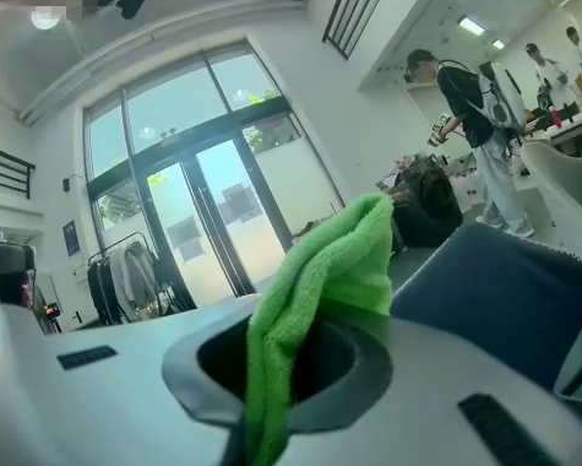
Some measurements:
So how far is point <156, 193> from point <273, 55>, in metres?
2.82

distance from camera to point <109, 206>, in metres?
2.01

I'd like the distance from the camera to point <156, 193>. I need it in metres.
2.15

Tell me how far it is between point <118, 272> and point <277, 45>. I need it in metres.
3.99

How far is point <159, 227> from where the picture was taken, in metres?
2.15

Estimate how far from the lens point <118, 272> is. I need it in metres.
1.53

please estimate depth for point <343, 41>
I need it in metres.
2.01

